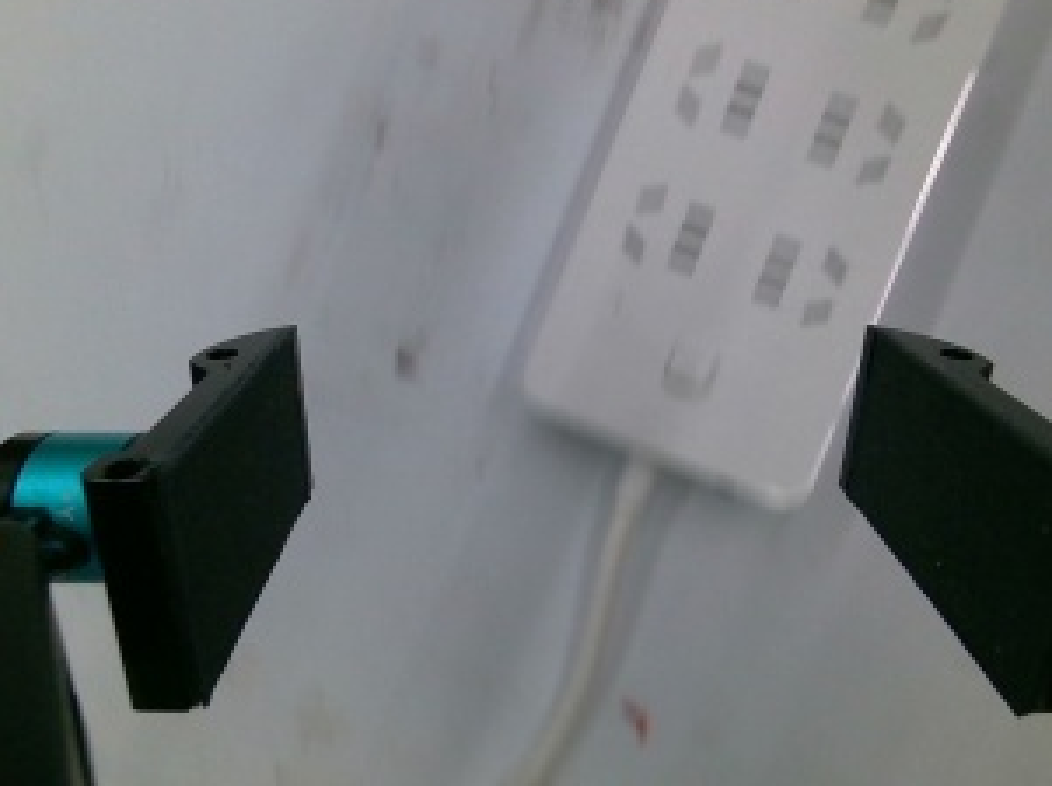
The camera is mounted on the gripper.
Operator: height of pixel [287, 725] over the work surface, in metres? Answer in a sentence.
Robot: It's 0.000 metres up.
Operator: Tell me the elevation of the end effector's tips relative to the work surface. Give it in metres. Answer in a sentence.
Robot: The drop is 0.128 metres.
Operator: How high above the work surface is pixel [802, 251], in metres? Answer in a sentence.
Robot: Its height is 0.028 metres.
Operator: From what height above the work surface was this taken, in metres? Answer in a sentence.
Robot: It's 0.242 metres up.
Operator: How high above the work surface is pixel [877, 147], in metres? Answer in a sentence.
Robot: It's 0.028 metres up.
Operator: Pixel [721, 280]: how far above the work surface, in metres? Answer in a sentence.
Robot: It's 0.028 metres up.
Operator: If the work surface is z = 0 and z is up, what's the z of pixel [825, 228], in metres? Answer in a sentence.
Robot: It's 0.028 metres up.
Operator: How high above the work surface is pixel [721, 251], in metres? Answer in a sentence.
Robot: Its height is 0.028 metres.
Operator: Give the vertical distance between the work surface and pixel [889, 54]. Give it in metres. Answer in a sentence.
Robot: Its height is 0.029 metres.
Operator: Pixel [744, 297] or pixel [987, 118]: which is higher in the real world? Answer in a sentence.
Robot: It's pixel [744, 297].
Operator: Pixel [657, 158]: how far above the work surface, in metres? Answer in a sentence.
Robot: It's 0.028 metres up.
